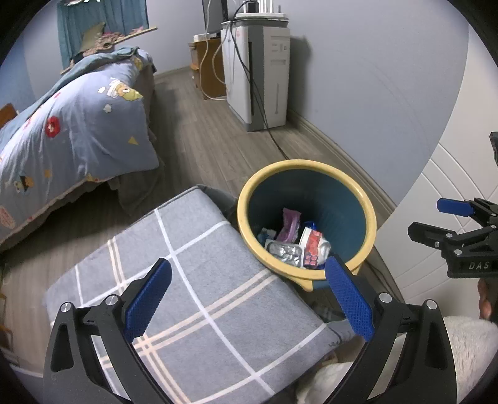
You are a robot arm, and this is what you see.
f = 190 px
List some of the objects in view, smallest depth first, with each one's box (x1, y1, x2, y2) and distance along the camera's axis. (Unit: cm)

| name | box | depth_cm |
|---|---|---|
| gray plaid cloth | [45, 187, 341, 404] | 23.8 |
| blue yellow trash bin | [237, 159, 377, 292] | 43.2 |
| purple plastic wrapper | [276, 208, 301, 243] | 45.9 |
| white air purifier | [221, 17, 290, 131] | 63.2 |
| wooden cabinet | [189, 38, 226, 99] | 124.8 |

